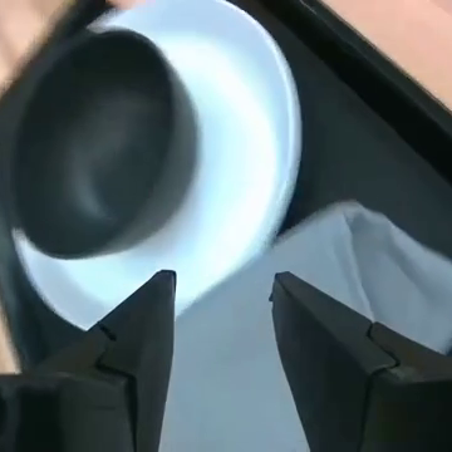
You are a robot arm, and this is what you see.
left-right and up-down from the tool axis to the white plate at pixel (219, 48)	0.8cm right; 7.2cm up
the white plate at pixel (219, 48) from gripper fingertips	24.3cm
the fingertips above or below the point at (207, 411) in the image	above
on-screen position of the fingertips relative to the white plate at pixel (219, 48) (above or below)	below
